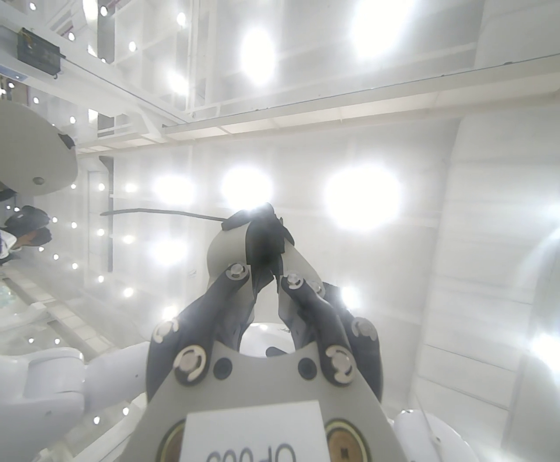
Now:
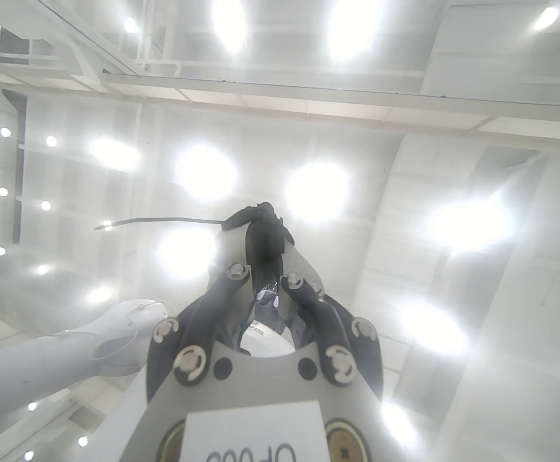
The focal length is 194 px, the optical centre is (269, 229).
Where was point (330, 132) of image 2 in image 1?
[369, 132]
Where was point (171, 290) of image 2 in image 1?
hidden
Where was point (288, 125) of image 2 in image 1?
[322, 135]
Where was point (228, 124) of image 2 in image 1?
[264, 146]
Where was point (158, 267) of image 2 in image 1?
hidden
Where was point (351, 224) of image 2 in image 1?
[409, 225]
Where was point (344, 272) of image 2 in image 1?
[408, 281]
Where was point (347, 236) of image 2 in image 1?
[405, 240]
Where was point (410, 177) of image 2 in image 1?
[478, 163]
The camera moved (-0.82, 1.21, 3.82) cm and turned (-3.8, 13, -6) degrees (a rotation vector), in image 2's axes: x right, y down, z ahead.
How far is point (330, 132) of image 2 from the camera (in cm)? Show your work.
In image 1: (369, 132)
Lens distortion: small
Corrected for the turn = (369, 132) rotated by (3.8, -13, 6) degrees = (330, 133)
Parallax in y = 133 - 132 = 1 px, too small to triangulate
Depth ≈ 466.7 cm
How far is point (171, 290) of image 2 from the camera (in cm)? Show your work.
In image 1: hidden, so can't triangulate
Depth ≈ 470.0 cm
